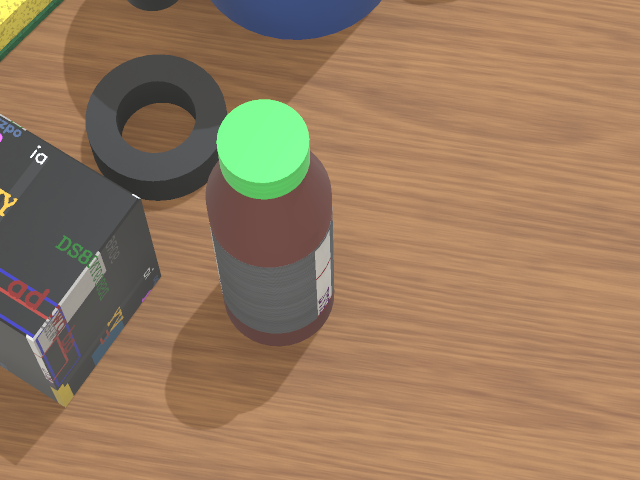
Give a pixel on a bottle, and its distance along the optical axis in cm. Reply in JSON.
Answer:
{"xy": [271, 225], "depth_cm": 60.5}

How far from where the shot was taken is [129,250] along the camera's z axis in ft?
2.180

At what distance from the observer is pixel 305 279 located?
0.648 metres

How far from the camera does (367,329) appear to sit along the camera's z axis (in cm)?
70.6

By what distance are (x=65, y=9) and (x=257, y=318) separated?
0.573 ft

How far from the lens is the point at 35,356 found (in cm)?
64.5

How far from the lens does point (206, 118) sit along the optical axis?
72.1cm

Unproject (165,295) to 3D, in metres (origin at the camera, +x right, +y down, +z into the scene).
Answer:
(-0.061, 0.022, 0.713)

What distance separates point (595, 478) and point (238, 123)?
205 millimetres

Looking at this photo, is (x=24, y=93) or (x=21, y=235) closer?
(x=21, y=235)

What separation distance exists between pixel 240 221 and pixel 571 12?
221mm

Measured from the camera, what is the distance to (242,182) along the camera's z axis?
0.582 metres

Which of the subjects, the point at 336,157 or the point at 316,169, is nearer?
the point at 316,169

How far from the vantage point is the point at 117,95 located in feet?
2.382

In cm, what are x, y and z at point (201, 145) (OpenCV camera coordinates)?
(-4.7, -3.7, 71.7)

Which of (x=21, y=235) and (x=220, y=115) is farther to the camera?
(x=220, y=115)

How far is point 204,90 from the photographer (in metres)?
0.726

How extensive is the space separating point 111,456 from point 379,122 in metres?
0.175
